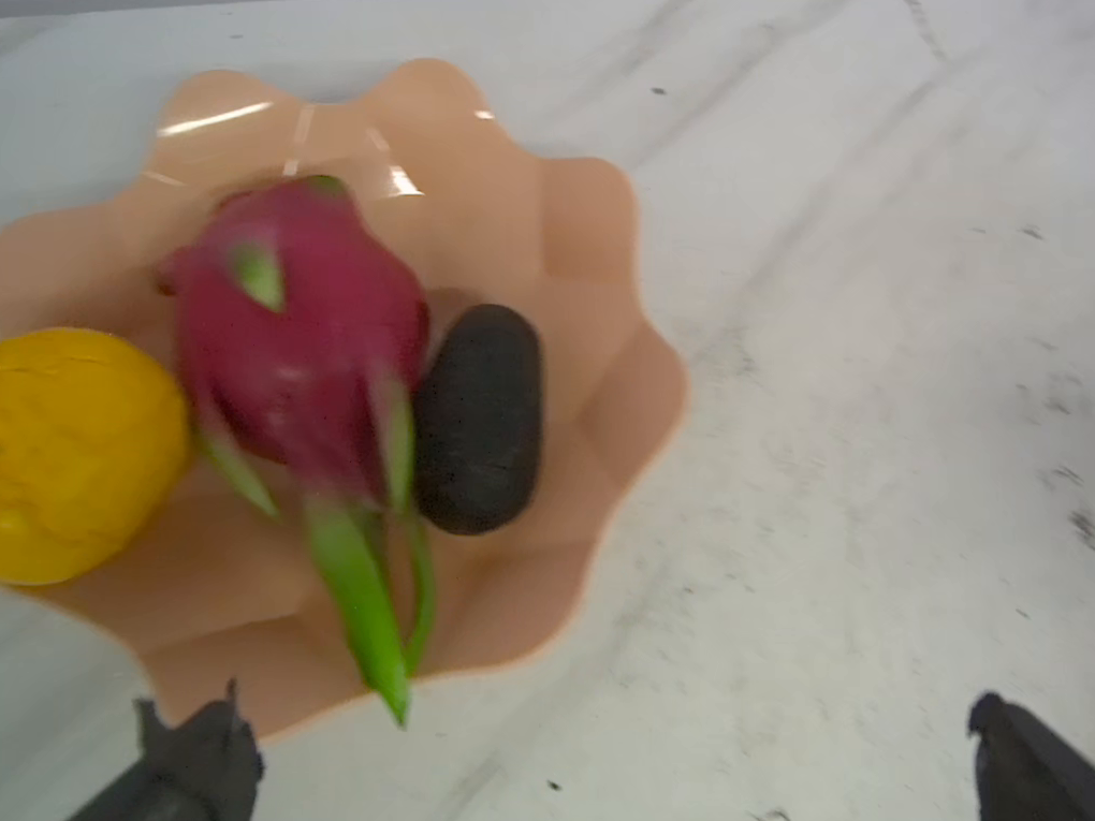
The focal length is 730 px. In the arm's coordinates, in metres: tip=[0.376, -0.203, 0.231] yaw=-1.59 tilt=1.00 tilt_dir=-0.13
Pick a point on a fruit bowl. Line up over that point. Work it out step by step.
Fruit bowl: at (587, 236)
Where the gripper would land: (520, 779)
Error right in the image ≈ 0.014 m
Error up in the image ≈ 0.194 m
Image right, in the arm's axes = (cos(yaw), sin(yaw)) = (cos(-1.59), sin(-1.59)) = (-0.019, -1.000)
Image up, in the arm's axes = (-sin(yaw), cos(yaw)) = (1.000, -0.019)
Move = error right · image right + error up · image up = 0.014 · (-0.019, -1.000) + 0.194 · (1.000, -0.019) = (0.194, -0.018) m
New position = tip + move = (0.376, -0.203) + (0.194, -0.018) = (0.570, -0.221) m
Length of the move = √(0.194² + (-0.018)²) = 0.195 m
Already lined up (within 0.02 m)? 0.195 ≥ 0.02, so no
